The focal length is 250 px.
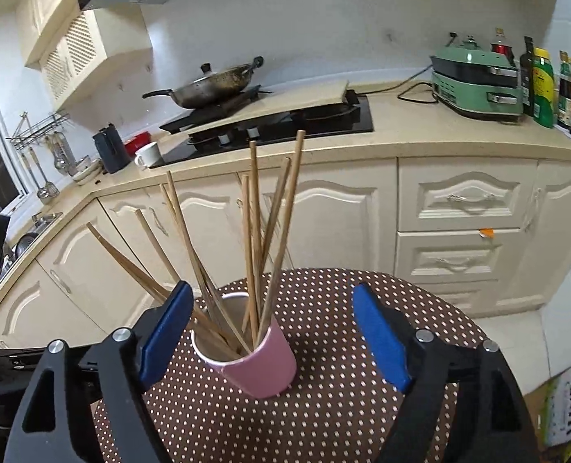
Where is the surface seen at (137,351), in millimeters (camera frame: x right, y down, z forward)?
(-51, 43, 70)

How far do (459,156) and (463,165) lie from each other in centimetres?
2.4

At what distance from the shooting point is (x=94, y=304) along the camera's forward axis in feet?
2.895

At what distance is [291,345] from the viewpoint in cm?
29.3

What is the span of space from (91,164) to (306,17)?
1.359m

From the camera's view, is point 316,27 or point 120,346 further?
point 316,27

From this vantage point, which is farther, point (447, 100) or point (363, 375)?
point (447, 100)

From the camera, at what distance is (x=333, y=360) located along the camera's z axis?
26.5 centimetres

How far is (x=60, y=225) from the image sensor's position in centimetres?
73.8

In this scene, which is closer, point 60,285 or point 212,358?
point 212,358

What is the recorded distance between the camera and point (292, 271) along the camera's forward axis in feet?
1.288

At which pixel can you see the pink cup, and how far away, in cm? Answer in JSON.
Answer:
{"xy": [261, 365], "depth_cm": 19.7}

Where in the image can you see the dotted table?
[335, 435]

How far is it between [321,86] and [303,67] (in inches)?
8.42

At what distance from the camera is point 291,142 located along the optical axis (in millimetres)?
597

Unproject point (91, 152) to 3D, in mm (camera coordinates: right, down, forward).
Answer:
(-1311, -524, 1282)

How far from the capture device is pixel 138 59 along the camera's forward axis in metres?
0.959

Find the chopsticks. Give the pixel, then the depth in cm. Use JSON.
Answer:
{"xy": [257, 238], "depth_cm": 20.2}

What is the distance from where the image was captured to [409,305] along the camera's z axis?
28.9 cm

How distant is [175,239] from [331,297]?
2.526 ft
